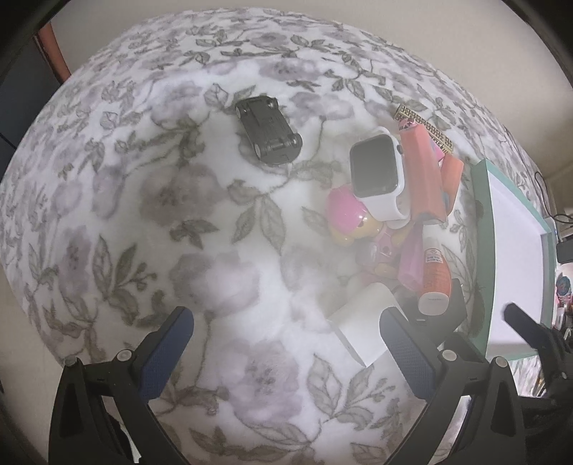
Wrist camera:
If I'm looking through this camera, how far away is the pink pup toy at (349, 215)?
14.3 cm
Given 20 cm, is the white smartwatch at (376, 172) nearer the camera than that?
yes
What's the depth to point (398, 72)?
26.0 cm
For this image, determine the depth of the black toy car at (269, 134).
17.0 cm
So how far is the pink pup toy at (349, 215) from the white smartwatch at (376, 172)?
3.5 cm
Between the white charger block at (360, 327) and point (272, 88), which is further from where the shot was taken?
point (272, 88)
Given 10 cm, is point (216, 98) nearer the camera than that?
no
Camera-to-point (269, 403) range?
15.2 cm
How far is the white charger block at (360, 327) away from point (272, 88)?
26.9 cm
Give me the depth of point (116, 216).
17.0 cm
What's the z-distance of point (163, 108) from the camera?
19.9 cm
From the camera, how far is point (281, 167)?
19.5 cm
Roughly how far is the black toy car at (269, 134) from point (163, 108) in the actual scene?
15.6 cm
